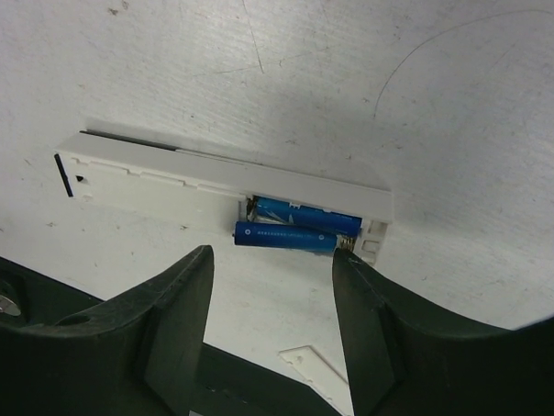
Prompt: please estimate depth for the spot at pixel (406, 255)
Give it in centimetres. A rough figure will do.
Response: Roughly 17 centimetres.

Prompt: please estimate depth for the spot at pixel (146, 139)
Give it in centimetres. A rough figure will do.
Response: Roughly 17 centimetres.

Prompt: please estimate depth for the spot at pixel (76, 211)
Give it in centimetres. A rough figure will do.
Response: Roughly 22 centimetres.

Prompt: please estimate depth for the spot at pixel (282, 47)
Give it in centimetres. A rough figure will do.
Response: Roughly 13 centimetres.

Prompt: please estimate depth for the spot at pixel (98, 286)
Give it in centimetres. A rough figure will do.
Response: Roughly 27 centimetres.

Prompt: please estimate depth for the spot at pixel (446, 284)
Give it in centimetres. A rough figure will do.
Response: Roughly 18 centimetres.

